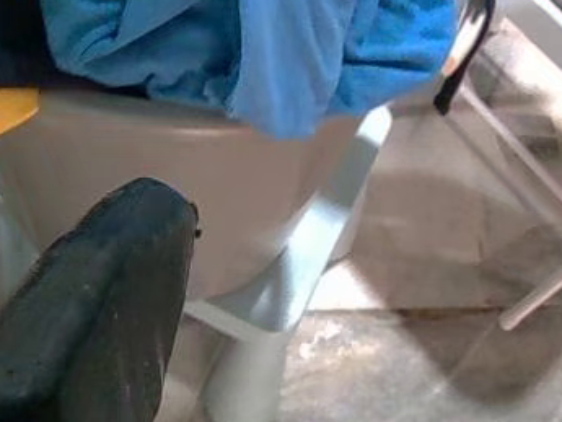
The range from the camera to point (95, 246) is 7.7 cm.
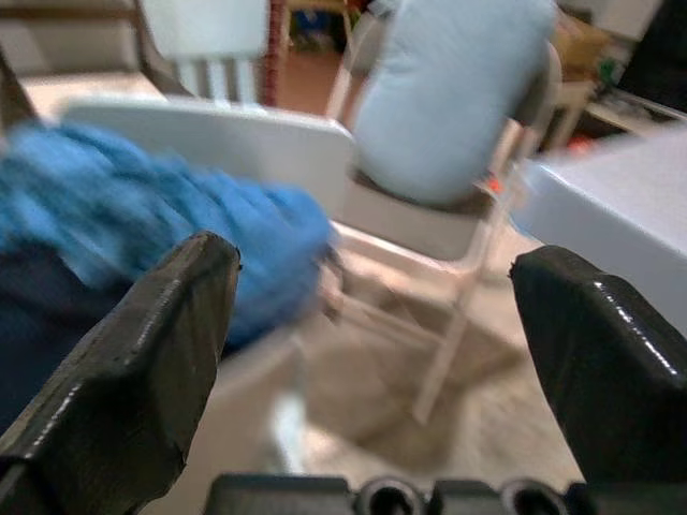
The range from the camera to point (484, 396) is 106.6 cm.
